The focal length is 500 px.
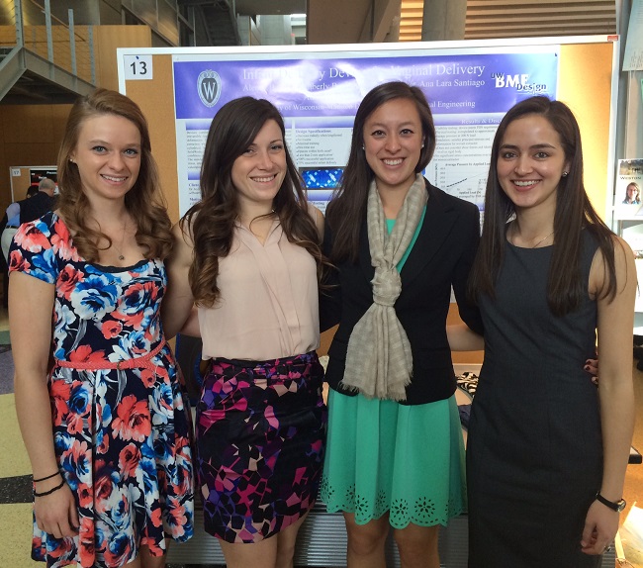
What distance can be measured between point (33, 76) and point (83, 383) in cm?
884

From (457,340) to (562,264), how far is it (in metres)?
0.52

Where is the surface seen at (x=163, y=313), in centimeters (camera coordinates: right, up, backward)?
(-51, -10, -164)

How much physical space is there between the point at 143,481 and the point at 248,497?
0.29m

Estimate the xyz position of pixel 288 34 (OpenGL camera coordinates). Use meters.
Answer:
(-1.23, 9.26, -18.69)

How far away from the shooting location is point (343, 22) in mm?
8195

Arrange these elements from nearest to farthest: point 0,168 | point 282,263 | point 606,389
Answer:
point 606,389 → point 282,263 → point 0,168

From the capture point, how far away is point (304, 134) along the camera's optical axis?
105 inches

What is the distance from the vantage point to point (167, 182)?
274 centimetres

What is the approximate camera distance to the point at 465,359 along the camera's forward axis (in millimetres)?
3068

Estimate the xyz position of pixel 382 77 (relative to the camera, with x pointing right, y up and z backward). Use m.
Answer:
(0.31, 1.06, -2.59)

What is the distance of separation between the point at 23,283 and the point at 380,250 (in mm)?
939

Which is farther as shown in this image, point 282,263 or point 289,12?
point 289,12

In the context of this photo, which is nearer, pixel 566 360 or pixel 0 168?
pixel 566 360

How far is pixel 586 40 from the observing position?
8.20 ft

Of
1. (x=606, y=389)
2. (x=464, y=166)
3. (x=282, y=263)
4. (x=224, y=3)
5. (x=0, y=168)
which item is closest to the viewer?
(x=606, y=389)

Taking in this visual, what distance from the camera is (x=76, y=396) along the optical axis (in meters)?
1.31

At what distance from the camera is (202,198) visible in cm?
155

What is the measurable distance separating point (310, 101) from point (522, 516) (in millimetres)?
2124

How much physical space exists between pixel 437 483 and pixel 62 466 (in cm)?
103

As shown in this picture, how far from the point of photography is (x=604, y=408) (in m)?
1.25

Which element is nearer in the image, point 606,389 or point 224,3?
point 606,389

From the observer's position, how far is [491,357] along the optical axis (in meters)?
1.38
